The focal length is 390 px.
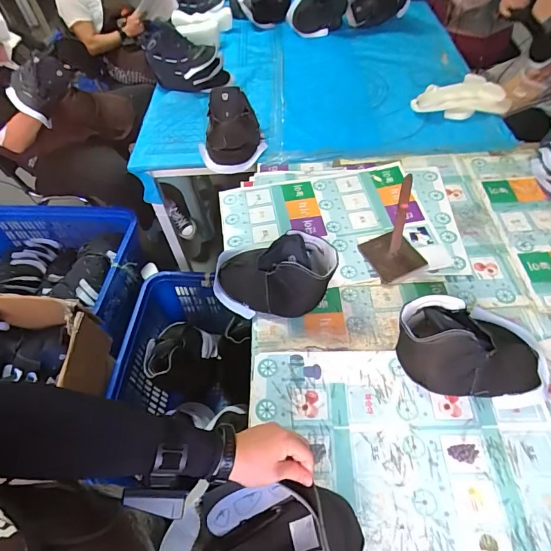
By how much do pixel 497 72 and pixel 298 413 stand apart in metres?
1.931

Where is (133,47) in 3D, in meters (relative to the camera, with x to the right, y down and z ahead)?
(-0.674, -1.082, 1.835)

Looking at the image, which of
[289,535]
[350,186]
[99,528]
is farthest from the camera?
[350,186]

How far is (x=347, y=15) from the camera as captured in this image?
5.816 ft

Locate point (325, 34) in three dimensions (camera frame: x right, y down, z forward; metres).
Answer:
(0.235, -1.121, 1.806)

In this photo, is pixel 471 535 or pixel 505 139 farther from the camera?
pixel 505 139

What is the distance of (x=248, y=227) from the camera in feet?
3.354

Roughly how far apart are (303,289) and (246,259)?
169 millimetres

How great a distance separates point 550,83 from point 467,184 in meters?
0.920

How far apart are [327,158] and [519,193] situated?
1.787 ft

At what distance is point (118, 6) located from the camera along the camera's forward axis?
1988 mm

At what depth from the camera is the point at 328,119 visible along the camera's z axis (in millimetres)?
1341

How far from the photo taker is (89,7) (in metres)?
1.824

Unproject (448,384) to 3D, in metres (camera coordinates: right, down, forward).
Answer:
(0.313, 0.197, 0.700)

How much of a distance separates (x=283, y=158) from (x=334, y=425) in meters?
0.808

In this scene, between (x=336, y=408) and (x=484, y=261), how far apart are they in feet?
1.707

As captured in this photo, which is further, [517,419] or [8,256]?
[8,256]

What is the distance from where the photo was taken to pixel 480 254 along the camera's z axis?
94.2 cm

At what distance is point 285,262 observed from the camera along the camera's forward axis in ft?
2.572

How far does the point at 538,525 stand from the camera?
1.965 feet

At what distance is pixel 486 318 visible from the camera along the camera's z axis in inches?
32.22

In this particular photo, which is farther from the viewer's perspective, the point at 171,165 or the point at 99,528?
the point at 171,165

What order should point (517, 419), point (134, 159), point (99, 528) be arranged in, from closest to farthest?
point (99, 528) < point (517, 419) < point (134, 159)
